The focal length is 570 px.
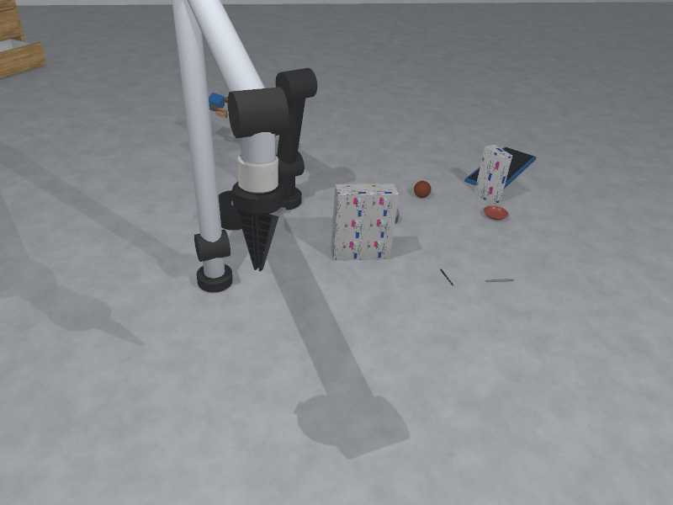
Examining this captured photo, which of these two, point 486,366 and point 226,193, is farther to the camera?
point 226,193

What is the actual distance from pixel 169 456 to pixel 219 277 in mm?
495

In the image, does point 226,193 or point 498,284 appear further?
point 226,193

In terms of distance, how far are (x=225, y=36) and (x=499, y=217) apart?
1.169m

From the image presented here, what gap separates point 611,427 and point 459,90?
1981 mm

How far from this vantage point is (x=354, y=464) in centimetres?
106.5

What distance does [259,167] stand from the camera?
2.823 ft

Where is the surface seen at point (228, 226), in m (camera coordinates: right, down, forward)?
(-0.316, -0.075, 1.665)

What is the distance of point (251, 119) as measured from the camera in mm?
813

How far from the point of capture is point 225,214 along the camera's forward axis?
5.389 feet

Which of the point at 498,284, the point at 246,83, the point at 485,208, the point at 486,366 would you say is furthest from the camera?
the point at 485,208

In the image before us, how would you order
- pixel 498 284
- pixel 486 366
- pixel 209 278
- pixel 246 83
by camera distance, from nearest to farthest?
pixel 246 83 < pixel 486 366 < pixel 209 278 < pixel 498 284

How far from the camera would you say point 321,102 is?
2.541 metres

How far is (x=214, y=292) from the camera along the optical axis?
4.715ft

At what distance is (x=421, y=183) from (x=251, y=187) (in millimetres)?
1075

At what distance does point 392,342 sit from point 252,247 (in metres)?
0.508

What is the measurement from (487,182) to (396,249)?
1.505 ft

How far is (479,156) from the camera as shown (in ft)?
7.180

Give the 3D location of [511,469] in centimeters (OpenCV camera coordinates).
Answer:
(33.2, 41.0, 107.7)

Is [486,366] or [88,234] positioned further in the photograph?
[88,234]

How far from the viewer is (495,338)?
1.366 metres

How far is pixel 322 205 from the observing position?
1.816 m

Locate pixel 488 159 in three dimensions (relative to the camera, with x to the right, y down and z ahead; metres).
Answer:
(0.494, -0.302, 1.849)
